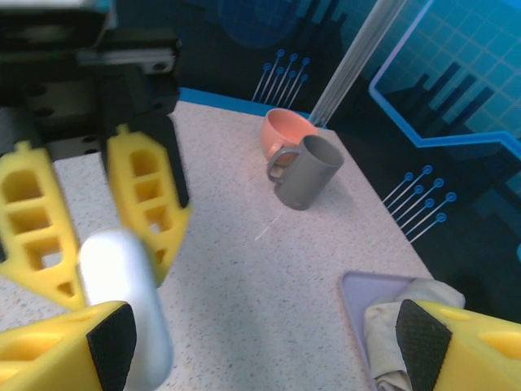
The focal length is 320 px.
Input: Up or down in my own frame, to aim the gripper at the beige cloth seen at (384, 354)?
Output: Move the gripper down.
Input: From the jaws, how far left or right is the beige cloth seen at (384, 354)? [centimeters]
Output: Best guess: 15.0 centimeters right.
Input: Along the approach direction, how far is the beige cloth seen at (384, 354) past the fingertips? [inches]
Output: 7.8 inches or so.
